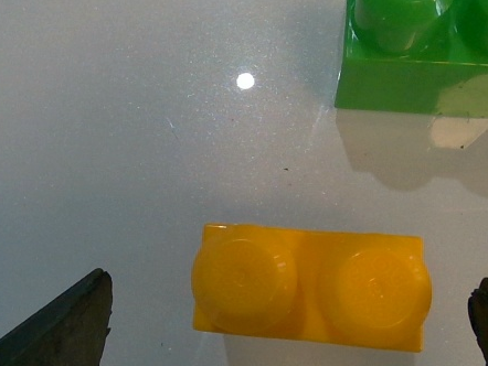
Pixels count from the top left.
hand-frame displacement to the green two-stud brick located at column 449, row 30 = right 5.2 cm, up 4.6 cm, forward 6.3 cm
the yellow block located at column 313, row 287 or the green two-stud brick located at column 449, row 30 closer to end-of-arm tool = yellow block
